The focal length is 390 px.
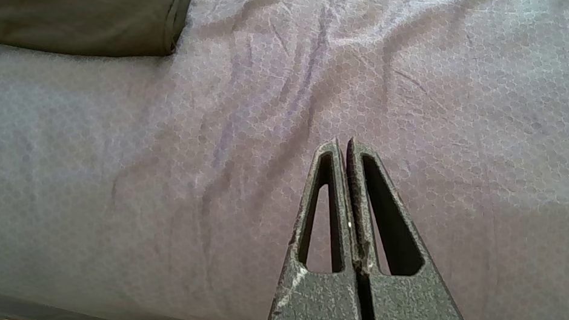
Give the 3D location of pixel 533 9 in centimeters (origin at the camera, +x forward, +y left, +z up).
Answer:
(22.6, -15.2, 9.2)

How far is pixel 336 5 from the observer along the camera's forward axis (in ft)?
0.81

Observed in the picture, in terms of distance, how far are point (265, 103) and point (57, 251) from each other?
0.14m

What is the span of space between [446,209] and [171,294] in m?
0.15

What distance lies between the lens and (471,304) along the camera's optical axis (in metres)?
0.18

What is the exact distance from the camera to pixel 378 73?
0.23 meters

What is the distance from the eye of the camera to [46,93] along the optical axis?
0.832 ft

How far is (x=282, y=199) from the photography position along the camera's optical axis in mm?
213

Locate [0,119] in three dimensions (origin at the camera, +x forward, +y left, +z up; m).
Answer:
(0.253, 0.175, 0.025)

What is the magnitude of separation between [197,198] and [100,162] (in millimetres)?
64

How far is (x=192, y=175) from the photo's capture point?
223 mm

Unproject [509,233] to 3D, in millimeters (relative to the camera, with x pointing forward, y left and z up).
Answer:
(186, -112, -37)

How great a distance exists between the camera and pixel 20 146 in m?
0.24

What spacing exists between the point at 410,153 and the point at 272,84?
89mm

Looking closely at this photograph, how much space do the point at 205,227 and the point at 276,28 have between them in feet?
0.42

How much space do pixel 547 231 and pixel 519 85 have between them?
0.08m

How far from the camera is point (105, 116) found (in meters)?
0.24

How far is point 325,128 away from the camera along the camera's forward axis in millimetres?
218
